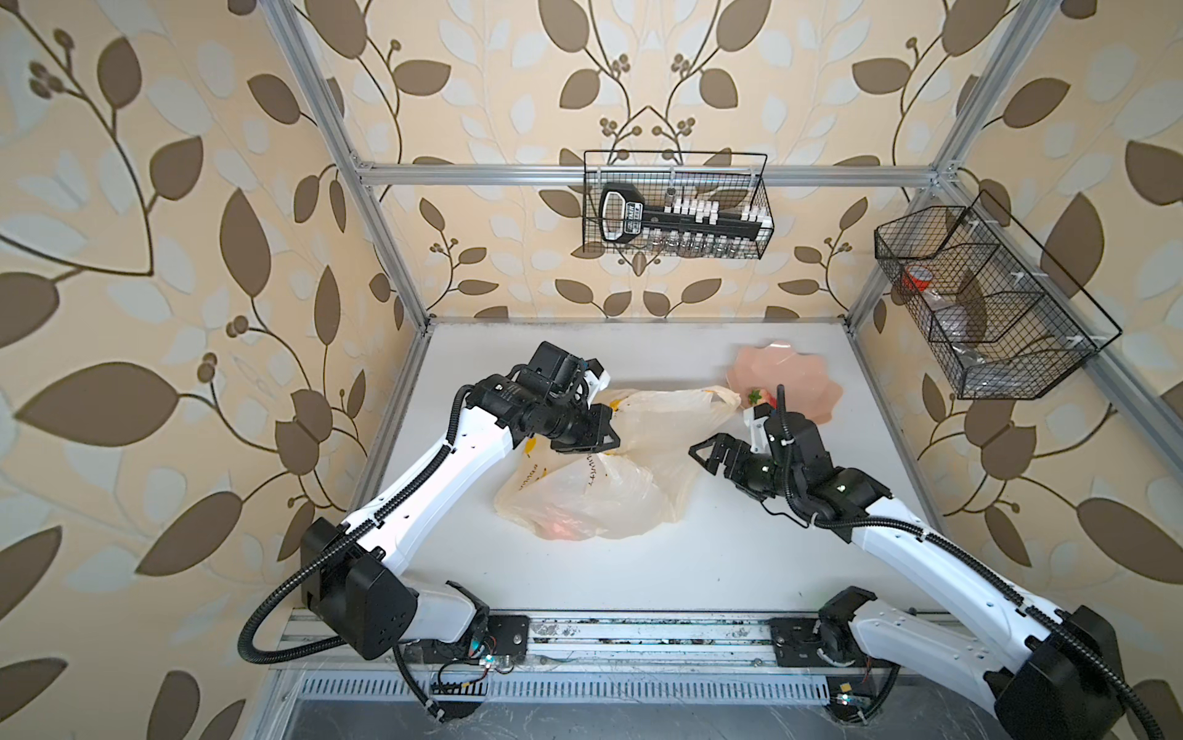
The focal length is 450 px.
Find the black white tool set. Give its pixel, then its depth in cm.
(663, 225), 85.4 cm
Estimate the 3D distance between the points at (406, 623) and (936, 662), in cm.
59.3
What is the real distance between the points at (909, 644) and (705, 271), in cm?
83.3
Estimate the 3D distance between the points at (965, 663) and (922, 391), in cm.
66.0
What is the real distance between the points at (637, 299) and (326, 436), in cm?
77.3
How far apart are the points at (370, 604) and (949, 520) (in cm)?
105.0
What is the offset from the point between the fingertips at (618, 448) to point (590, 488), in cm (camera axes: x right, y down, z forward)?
-4.7, 6.6, 0.1
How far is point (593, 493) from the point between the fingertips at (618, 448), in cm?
8.8
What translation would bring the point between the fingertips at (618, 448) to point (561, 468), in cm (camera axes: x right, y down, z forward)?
-9.8, 4.0, 2.8
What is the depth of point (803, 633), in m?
0.76
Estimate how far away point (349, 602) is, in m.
0.40
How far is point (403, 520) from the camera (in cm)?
43.4
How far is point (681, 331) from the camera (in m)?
1.23
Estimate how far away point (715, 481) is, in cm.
93.7
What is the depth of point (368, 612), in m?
0.39
